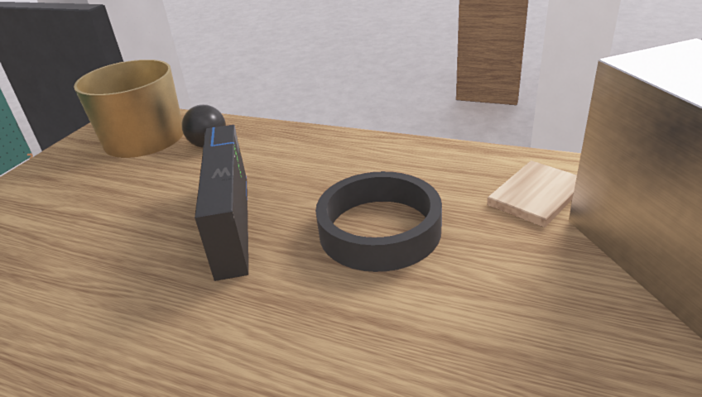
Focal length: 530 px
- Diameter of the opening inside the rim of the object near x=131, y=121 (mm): 88 millimetres
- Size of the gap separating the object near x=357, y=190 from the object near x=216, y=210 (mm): 53 millimetres
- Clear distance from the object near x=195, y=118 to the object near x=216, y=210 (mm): 61 millimetres
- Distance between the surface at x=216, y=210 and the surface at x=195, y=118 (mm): 196 millimetres
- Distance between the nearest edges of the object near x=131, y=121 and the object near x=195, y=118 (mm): 16 millimetres
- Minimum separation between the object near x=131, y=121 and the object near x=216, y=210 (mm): 102 millimetres
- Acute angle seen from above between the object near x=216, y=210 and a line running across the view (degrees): 80°
